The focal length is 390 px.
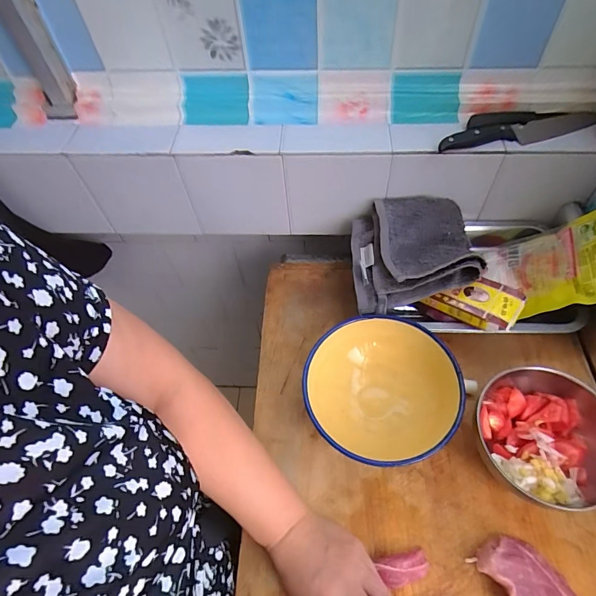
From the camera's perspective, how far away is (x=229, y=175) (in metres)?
0.56

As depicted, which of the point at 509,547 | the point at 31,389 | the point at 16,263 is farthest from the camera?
the point at 509,547

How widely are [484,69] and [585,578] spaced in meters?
0.62

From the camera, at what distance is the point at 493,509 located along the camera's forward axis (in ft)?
1.31

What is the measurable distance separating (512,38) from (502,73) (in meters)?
0.04

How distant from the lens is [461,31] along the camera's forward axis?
49.5 cm

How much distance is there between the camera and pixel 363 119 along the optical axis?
1.845 ft

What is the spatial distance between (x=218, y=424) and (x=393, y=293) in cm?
27.2

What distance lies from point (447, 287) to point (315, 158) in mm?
245

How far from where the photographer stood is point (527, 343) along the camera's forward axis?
0.50 m

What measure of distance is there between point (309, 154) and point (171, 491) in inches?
17.30

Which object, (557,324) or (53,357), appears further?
(557,324)

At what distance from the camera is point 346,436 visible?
0.44 m

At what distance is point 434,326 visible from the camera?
19.61 inches

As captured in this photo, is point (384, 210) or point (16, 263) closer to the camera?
point (16, 263)

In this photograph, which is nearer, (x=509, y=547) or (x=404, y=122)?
(x=509, y=547)

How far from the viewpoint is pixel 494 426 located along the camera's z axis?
16.61 inches

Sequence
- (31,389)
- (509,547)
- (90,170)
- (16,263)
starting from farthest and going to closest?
1. (90,170)
2. (509,547)
3. (16,263)
4. (31,389)

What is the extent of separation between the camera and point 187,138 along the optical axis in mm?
604

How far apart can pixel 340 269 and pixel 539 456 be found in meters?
0.36

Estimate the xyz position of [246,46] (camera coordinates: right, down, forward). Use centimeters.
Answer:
(-6.7, -34.1, 55.1)

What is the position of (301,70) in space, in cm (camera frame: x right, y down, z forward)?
(0.7, -31.7, 56.2)

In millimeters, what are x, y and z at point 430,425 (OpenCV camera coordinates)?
(155, 149, 434)
